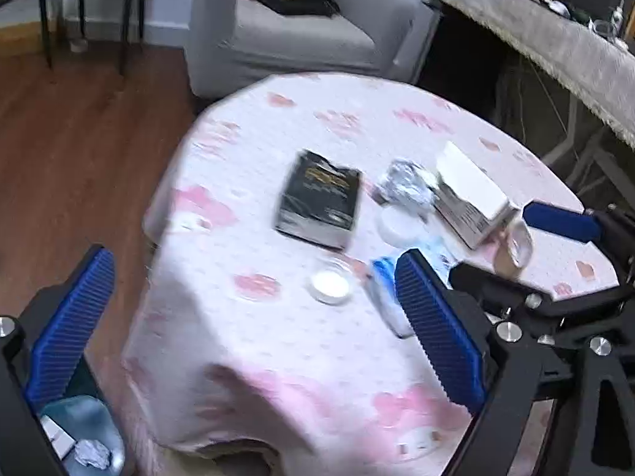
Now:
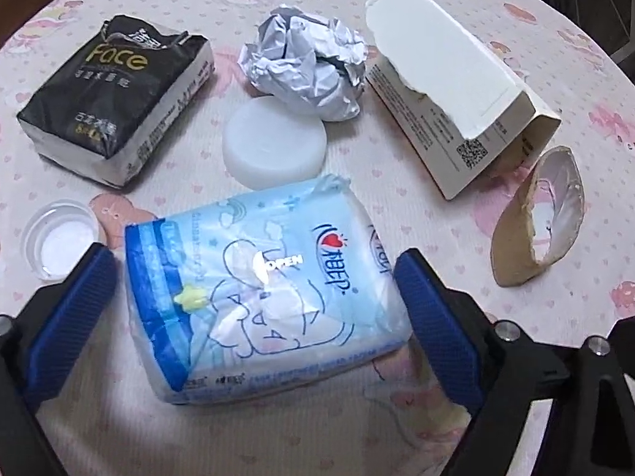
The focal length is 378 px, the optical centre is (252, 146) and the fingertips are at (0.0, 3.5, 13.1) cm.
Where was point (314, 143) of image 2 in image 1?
[419, 225]
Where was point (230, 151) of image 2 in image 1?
[389, 230]
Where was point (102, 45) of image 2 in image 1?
[311, 169]
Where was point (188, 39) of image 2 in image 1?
[355, 172]
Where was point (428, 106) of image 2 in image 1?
[461, 207]
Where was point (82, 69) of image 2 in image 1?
[309, 183]
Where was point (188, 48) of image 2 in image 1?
[356, 177]
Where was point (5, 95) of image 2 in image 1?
[221, 189]
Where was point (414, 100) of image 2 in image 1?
[452, 203]
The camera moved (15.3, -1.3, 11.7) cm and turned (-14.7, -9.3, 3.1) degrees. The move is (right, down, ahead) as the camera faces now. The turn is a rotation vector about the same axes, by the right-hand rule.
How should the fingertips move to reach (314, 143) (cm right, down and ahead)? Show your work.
Match in image 1: (419, 225)
Lens distortion: too large to triangulate
Depth by eye ≈ 13.6 cm
Right of the camera = (x - centre x) × depth / focal length = (314 - 252) × 13.6 / 378 = 2.2 cm
Down from the camera = (y - centre y) × depth / focal length = (143 - 146) × 13.6 / 378 = -0.1 cm
Offset = (right, down, depth) - fingertips = (2.2, -0.1, 13.6) - (0.0, 3.5, 13.1) = (2.2, -3.6, 0.5) cm
Is that point where the fingertips would close? no
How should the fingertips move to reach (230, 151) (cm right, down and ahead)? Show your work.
Match in image 1: (389, 230)
Lens distortion: too large to triangulate
Depth by eye ≈ 13.6 cm
Right of the camera = (x - centre x) × depth / focal length = (230 - 252) × 13.6 / 378 = -0.8 cm
Down from the camera = (y - centre y) × depth / focal length = (151 - 146) × 13.6 / 378 = 0.2 cm
Offset = (right, down, depth) - fingertips = (-0.8, 0.2, 13.6) - (0.0, 3.5, 13.1) = (-0.8, -3.3, 0.5) cm
Is that point where the fingertips would close? no
